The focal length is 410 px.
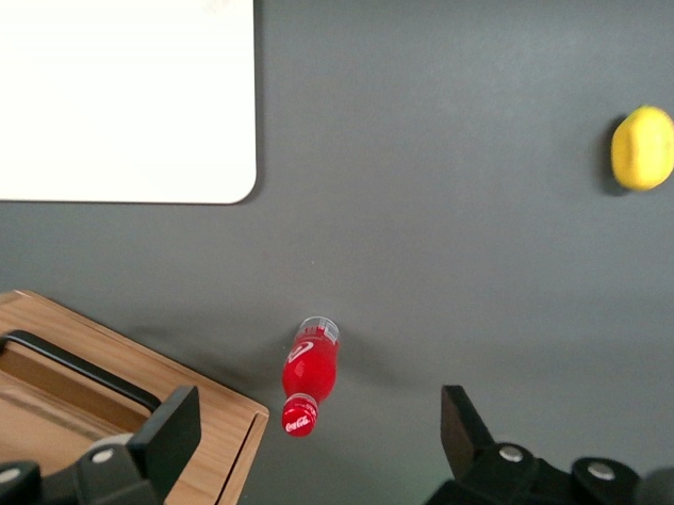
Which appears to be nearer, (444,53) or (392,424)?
(444,53)

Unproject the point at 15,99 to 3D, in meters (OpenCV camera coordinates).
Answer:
(-0.361, -0.172, 0.460)

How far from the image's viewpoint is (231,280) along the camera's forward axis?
491mm

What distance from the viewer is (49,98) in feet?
1.508

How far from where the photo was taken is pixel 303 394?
358 millimetres

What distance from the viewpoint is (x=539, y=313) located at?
49.4 centimetres

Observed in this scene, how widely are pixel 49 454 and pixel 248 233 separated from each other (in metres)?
0.273

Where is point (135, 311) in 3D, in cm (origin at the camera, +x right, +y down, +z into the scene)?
(-24.5, 7.2, 49.9)

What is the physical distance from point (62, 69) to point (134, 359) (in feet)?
1.096

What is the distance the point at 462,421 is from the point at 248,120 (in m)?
0.423

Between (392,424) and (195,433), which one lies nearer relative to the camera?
(195,433)

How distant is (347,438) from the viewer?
52.2cm

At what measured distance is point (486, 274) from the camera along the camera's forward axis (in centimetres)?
48.7

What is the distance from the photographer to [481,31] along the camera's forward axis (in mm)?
444

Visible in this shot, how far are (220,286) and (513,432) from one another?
0.412 meters

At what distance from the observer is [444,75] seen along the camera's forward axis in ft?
1.482

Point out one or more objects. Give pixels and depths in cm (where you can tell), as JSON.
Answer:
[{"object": "cabinet", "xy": [92, 411]}, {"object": "bottle", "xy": [309, 371], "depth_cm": 38.1}]

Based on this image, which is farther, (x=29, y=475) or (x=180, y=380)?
(x=180, y=380)
